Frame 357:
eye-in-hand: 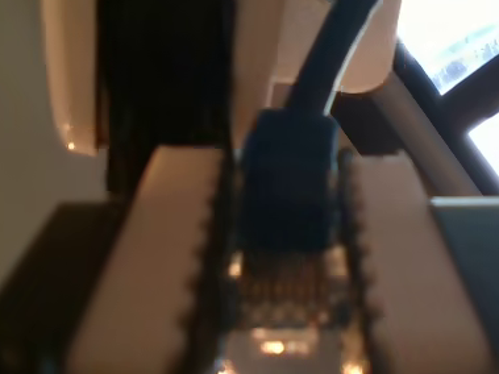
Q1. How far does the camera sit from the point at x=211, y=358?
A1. It's roughly 7.8 cm from the lens.

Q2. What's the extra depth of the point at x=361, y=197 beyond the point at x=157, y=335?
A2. Approximately 2.7 cm.

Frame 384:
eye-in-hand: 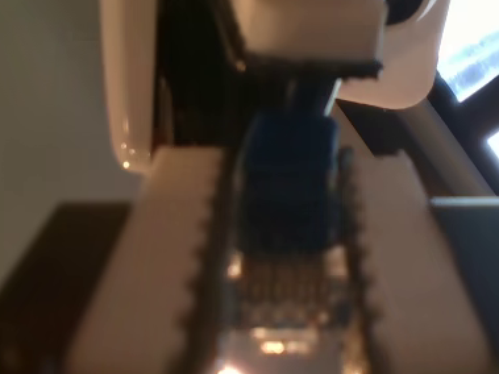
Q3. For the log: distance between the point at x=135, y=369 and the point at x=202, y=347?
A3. 0.7 cm or so.

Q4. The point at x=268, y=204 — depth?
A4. About 11.8 cm.

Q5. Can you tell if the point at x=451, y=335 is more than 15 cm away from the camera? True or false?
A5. false

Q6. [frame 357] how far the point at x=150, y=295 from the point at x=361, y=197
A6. approx 3.5 cm

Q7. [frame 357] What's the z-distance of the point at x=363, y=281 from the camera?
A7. 9.0 cm, roughly.

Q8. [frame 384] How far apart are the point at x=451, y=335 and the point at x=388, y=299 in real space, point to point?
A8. Around 0.9 cm.

